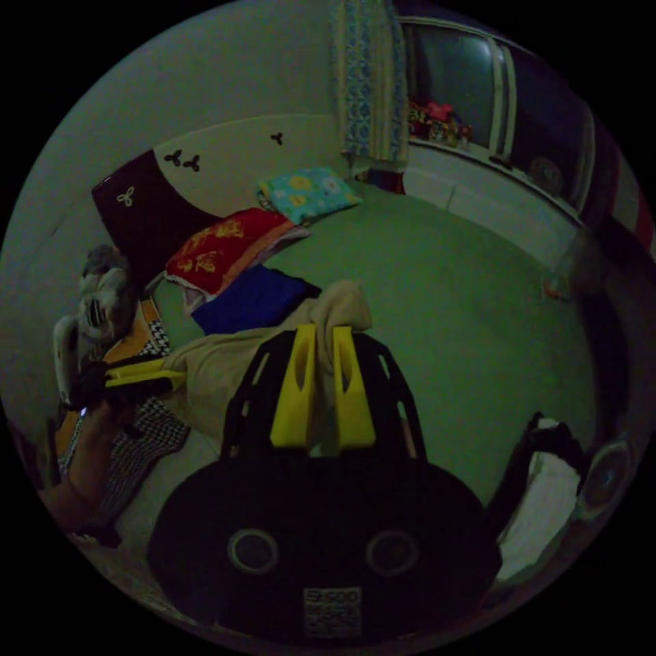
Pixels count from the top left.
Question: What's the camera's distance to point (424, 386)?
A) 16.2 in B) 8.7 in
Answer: A

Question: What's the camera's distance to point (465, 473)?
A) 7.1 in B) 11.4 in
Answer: B

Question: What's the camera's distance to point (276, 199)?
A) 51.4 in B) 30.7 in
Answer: B

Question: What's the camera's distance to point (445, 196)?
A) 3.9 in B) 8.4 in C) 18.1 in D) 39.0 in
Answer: D

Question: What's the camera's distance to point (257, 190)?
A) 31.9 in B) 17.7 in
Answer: A

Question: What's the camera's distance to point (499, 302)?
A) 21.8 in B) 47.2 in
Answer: A

